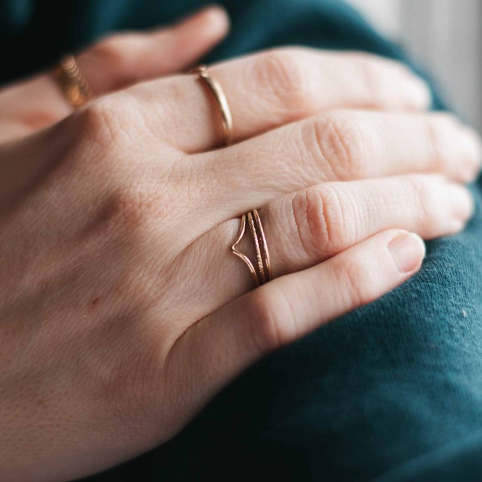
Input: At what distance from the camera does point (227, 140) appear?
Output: Seen from the camera, point (227, 140) lies at a depth of 0.177 meters.
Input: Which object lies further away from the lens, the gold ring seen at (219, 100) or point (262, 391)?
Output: Between the gold ring seen at (219, 100) and point (262, 391), the more distant from the lens is the gold ring seen at (219, 100).
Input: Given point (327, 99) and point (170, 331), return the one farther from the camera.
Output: Ranking point (327, 99) and point (170, 331) by depth, the farther comes out as point (327, 99).
